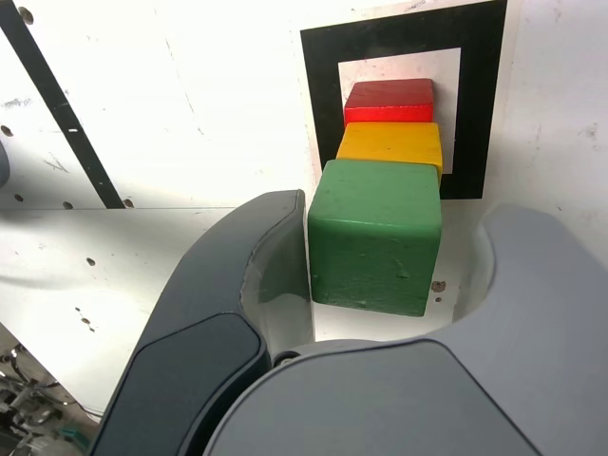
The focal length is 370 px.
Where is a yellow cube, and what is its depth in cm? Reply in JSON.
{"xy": [389, 144], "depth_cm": 15.0}
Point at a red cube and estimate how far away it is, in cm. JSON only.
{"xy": [389, 100], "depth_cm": 17.4}
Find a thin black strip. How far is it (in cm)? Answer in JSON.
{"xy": [56, 105], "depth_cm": 25.8}
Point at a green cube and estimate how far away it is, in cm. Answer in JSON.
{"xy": [374, 237], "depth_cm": 10.6}
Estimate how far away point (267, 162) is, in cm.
24.7
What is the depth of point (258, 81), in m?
0.215
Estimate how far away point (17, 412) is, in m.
2.476
